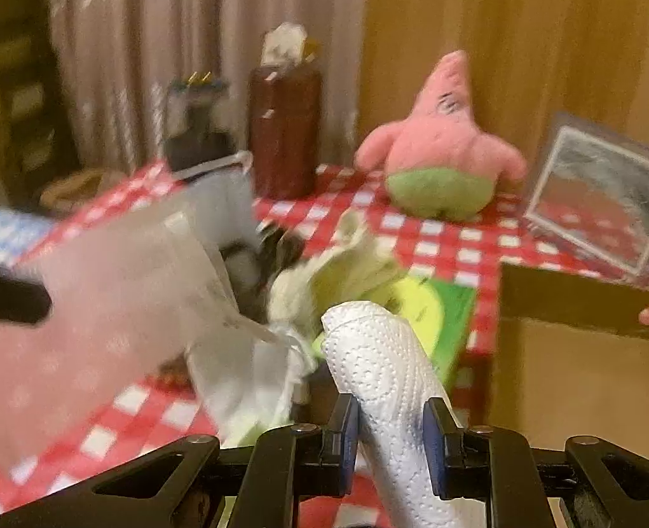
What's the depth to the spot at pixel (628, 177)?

I'd say 51.6 centimeters.

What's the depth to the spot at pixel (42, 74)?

I'd say 197.2 centimeters.

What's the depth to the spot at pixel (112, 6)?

I'd say 170.2 centimeters.

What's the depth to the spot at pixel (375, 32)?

I'd say 69.6 centimeters.

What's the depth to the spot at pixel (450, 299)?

I'd say 37.1 centimeters.

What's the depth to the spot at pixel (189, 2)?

I'd say 157.5 centimeters.

